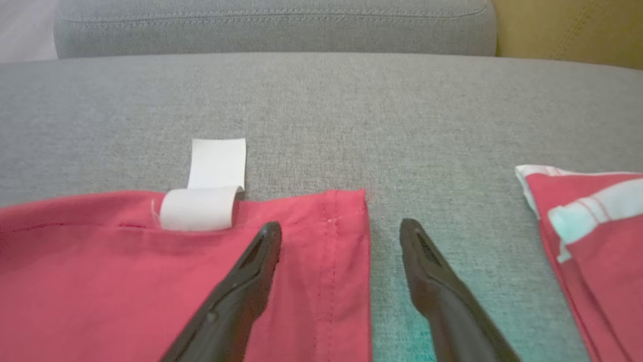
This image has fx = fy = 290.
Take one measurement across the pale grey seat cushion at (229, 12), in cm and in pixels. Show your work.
Real size ≈ 50.4 cm
Endpoints: (57, 13), (493, 11)
Size in the image = sqrt((493 - 57)^2 + (13 - 11)^2) = 436 px
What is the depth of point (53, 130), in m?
0.153
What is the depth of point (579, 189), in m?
0.116
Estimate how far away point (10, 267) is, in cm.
10.3
